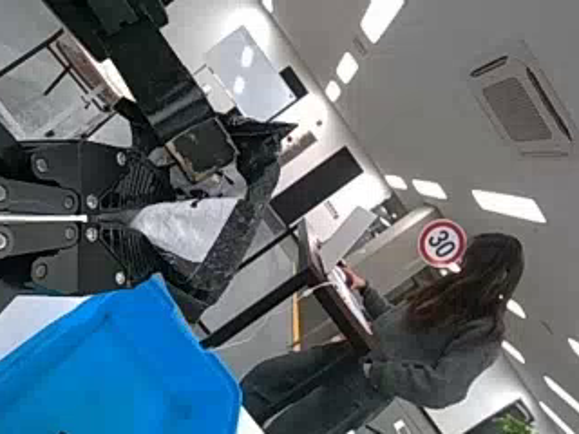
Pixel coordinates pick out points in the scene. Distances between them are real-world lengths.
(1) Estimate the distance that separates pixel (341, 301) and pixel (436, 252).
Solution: My estimate is 2.84 m.
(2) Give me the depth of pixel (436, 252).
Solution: Depth: 3.76 m.
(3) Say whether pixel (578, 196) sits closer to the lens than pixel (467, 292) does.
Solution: nope
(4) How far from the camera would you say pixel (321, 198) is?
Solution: Roughly 9.30 m.
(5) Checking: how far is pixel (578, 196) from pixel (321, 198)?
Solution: I get 6.39 m.
